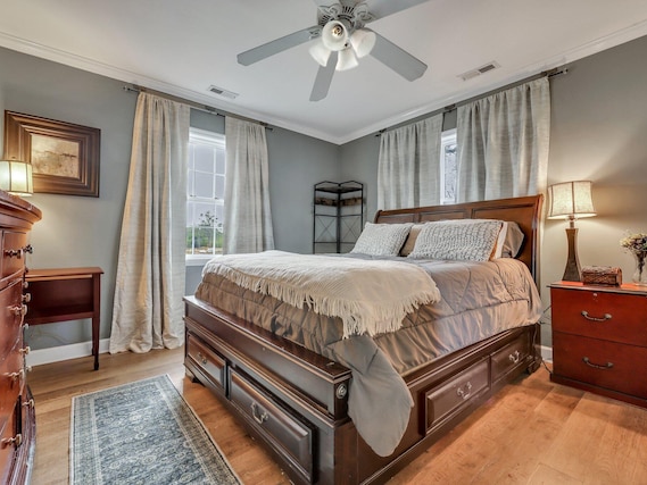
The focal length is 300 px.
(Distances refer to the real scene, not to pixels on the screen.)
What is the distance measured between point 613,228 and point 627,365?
1.05 meters

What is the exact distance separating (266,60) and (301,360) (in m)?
2.60

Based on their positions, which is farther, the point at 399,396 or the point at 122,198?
the point at 122,198

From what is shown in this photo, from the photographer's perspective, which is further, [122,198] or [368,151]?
[368,151]

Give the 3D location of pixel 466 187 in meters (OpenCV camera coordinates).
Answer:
(1.49, -0.57, 3.25)

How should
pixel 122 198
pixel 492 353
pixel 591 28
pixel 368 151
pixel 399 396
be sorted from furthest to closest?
pixel 368 151
pixel 122 198
pixel 591 28
pixel 492 353
pixel 399 396

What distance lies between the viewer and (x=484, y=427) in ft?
5.74

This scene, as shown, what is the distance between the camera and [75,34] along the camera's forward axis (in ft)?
7.53

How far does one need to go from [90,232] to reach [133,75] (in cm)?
158

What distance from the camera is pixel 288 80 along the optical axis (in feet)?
9.88

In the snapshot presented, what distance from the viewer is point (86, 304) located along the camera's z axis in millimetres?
2455

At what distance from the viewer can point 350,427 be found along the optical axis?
114cm

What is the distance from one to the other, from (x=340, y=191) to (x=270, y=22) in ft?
8.90

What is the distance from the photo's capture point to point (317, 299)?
1232mm

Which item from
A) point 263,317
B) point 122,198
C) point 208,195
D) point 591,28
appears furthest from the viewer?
point 208,195

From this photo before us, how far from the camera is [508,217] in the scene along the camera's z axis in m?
2.85

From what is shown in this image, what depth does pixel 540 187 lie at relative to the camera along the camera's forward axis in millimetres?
2794

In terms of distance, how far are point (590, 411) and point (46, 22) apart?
15.1 feet

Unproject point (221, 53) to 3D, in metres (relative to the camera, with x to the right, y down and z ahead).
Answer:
(-0.89, -1.64, 2.58)

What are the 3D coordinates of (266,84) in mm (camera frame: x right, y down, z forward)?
(-594, -1629, 3088)

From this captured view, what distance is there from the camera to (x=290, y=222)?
4223 millimetres

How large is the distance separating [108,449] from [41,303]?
1519 mm
